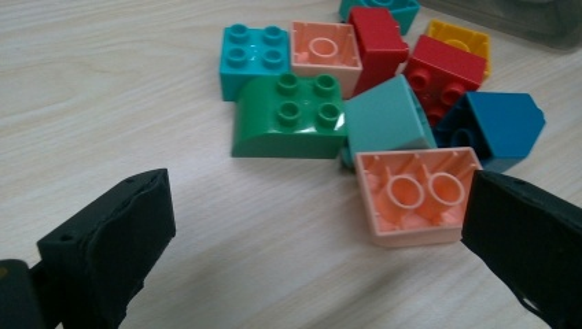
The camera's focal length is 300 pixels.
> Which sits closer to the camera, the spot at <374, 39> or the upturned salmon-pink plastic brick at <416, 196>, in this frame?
the upturned salmon-pink plastic brick at <416, 196>
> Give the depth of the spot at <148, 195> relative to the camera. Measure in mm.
It's roughly 74 mm from the lens.
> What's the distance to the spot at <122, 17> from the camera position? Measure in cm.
It's roughly 17.2 cm from the lens.
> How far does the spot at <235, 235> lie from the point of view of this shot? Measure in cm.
Depth: 11.6 cm.
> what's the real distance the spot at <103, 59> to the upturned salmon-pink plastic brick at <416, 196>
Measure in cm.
About 16.5 cm apart.
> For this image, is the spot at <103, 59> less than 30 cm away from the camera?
Yep
